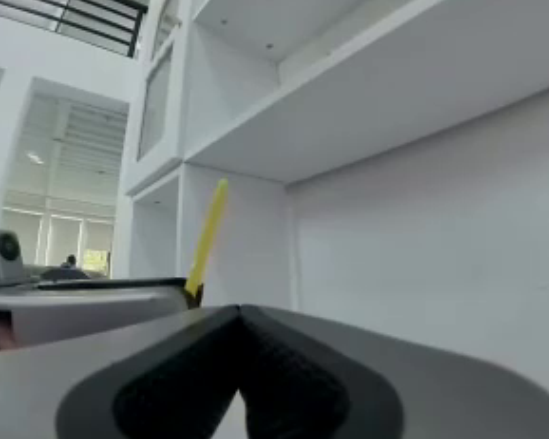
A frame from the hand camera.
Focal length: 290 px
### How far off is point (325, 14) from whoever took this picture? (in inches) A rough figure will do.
19in

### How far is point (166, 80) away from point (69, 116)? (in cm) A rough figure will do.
219cm

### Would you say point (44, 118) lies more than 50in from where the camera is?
yep

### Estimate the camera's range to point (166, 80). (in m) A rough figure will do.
0.54m

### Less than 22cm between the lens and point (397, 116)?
nope

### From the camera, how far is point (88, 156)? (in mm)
2749mm

